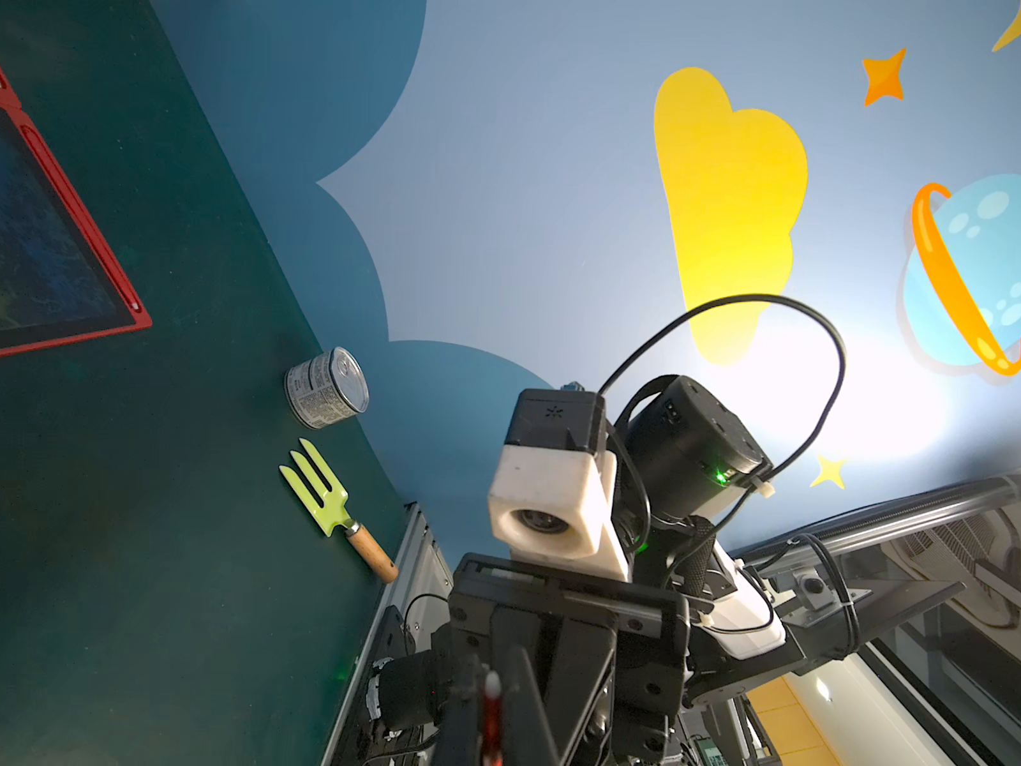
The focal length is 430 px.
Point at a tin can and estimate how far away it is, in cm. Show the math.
Position in the image: (324, 384)
Endpoints: (314, 358), (339, 421)
Size in pixels = sqrt((339 - 314)**2 + (421 - 358)**2) = 68 px
Real size ~ 7.1 cm
Distance from the camera = focal length * real size / size in pixels = 430 * 7.1 / 68 = 44.9 cm
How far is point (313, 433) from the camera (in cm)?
49.0
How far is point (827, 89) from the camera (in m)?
0.47
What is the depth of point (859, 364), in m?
0.58
